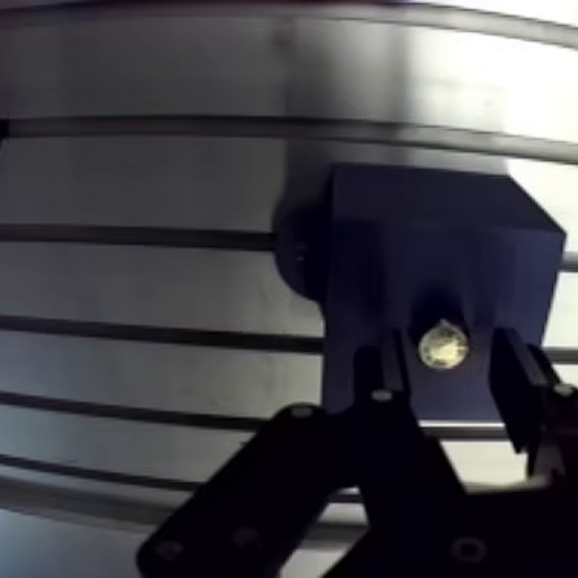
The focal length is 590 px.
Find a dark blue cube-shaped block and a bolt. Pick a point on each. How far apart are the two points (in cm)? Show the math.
Dark blue cube-shaped block: pixel (446, 243), depth ~ 17.7 cm
Bolt: pixel (443, 348), depth ~ 18.1 cm
Offset in the image plane ~ 3.2 cm
Depth offset = 18.1 - 17.7 = 0.4 cm
Distance = sqrt(offset in the image plane**2 + depth offset**2) = sqrt(3.2**2 + 0.4**2) = 3.2 cm
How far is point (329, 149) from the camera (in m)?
0.23
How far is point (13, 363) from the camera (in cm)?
27.9
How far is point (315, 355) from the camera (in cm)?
27.7
